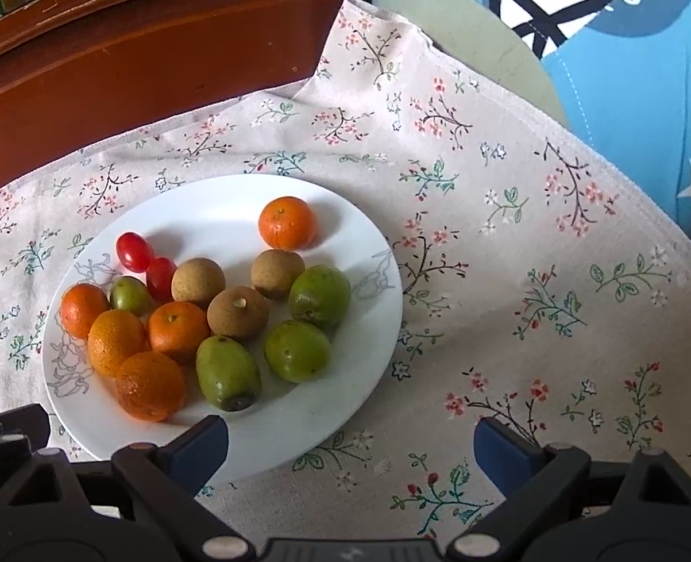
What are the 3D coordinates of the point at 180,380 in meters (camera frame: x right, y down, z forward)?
(-0.073, 0.043, 0.175)

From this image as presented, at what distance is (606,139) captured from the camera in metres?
0.172

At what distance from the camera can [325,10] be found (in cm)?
32.4

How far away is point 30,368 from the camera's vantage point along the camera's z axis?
20.4cm

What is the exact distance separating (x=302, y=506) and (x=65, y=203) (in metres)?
0.296

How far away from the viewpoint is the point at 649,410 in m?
0.179

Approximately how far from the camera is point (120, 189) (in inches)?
11.71

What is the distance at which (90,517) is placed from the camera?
5.4 cm

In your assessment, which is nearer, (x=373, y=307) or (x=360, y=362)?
(x=360, y=362)

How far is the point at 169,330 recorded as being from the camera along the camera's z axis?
0.188 meters

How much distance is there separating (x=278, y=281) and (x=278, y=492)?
0.101 m

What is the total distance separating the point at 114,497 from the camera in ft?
0.244

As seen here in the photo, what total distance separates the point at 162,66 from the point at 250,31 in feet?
0.260

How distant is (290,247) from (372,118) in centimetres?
16.8

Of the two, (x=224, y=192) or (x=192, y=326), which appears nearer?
(x=192, y=326)

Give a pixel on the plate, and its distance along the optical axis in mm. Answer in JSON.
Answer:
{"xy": [219, 205], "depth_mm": 274}

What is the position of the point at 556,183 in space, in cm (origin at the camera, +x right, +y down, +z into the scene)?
(11.5, -5.6, 21.1)
